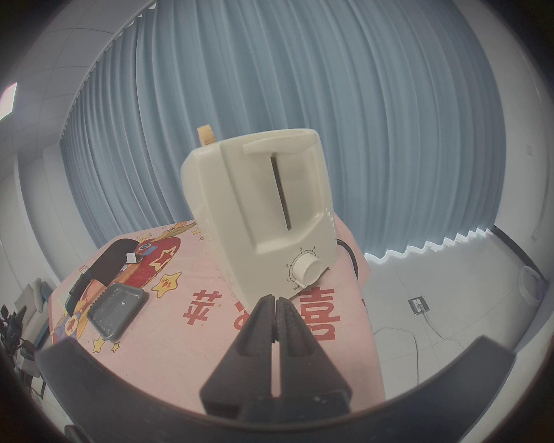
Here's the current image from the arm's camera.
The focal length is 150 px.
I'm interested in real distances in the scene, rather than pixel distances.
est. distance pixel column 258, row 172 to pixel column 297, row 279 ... 95 millimetres.
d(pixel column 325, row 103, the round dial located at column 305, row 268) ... 879 millimetres.
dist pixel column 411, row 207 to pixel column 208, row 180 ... 1247 millimetres.
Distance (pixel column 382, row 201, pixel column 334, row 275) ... 957 millimetres.
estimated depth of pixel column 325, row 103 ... 647 millimetres.
